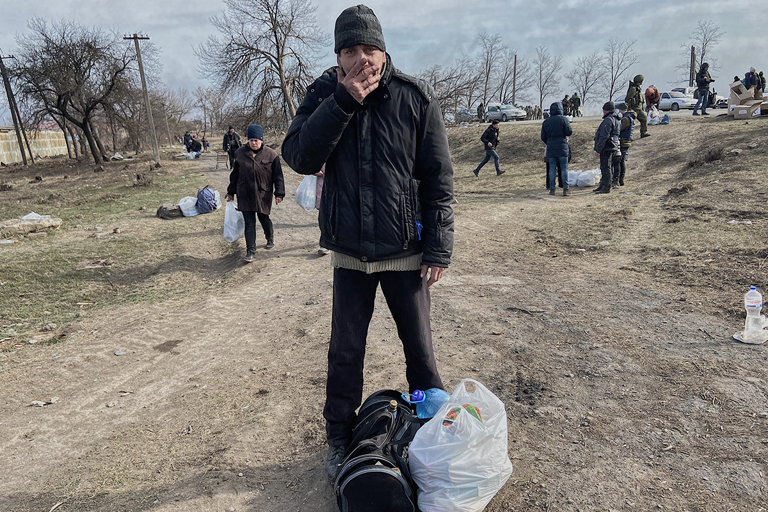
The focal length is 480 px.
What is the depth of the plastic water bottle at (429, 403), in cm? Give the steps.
Endpoints: (405, 400), (450, 395)
Actual size ≈ 21.6 cm
Size in pixels = √((450 - 405)² + (400 - 395)²) = 45 px
Depth = focal length · actual size / size in pixels = 480 · 21.6 / 45 = 230.4 cm
